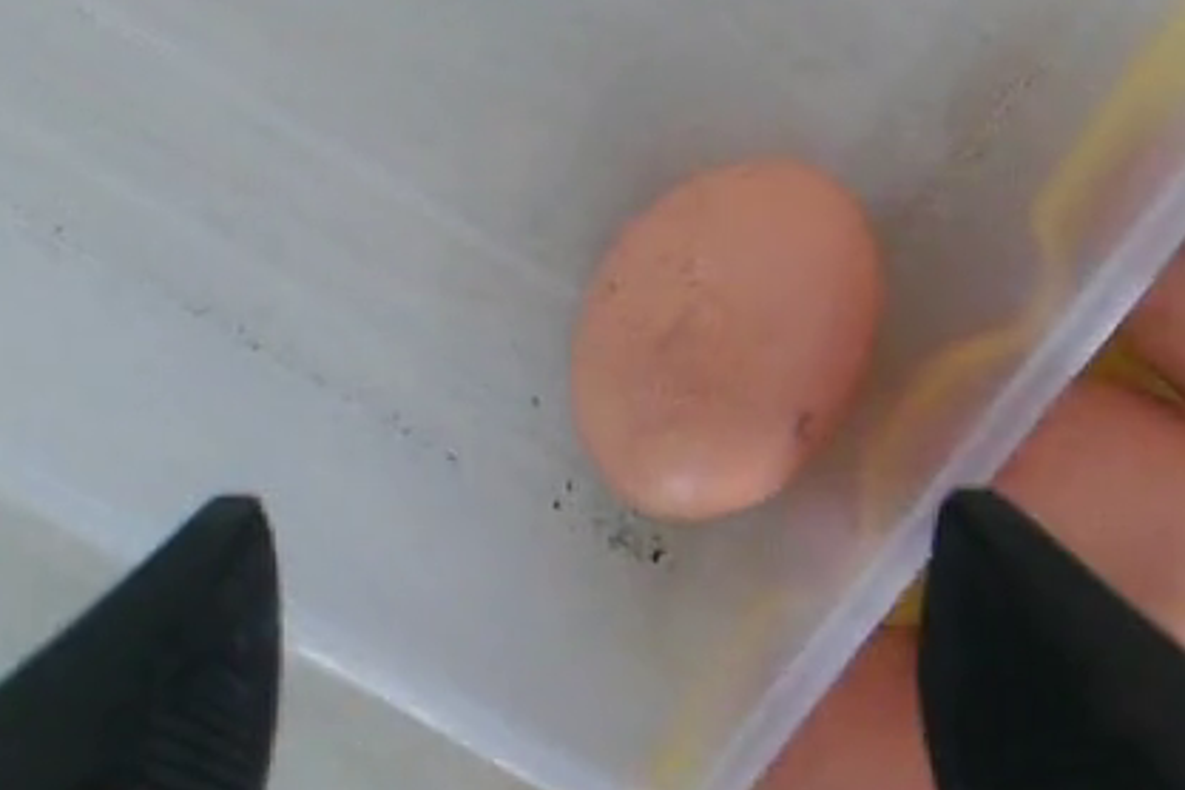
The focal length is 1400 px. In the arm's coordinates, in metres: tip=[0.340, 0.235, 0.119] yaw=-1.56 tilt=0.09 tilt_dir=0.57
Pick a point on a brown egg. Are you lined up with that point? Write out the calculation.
Brown egg: at (734, 305)
Going straight down, the gripper lands at: (627, 302)
Gap right in the image ≈ 0.014 m
Gap up in the image ≈ 0.002 m
Image right, in the arm's axes = (cos(yaw), sin(yaw)) = (cos(-1.56), sin(-1.56)) = (0.011, -1.000)
Image up, in the arm's axes = (-sin(yaw), cos(yaw)) = (1.000, 0.011)
Move = gap right × image right + gap up × image up = 0.014 × (0.011, -1.000) + 0.002 × (1.000, 0.011) = (0.002, -0.014) m
New position = tip + move = (0.340, 0.235) + (0.002, -0.014) = (0.342, 0.221) m
Distance to move = √(0.002² + (-0.014)²) = 0.014 m
Lined up (within 0.02 m)? 0.014 < 0.02, so yes
